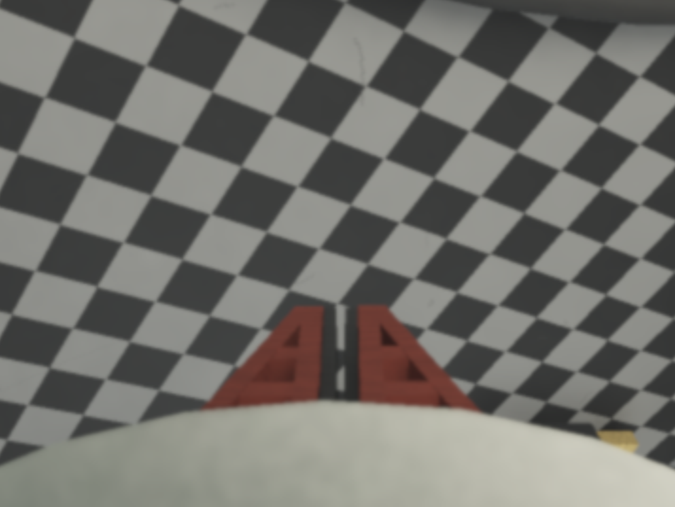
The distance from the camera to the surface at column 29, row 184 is 162 mm.
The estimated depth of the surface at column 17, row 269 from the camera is 174 mm.
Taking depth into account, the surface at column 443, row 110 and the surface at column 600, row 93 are 31 mm apart.
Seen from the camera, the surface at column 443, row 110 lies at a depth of 170 mm.
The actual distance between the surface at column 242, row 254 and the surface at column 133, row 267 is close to 21 mm.
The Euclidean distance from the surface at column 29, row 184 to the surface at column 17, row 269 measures 20 mm.
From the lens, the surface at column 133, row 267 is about 180 mm away.
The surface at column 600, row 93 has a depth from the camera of 176 mm.
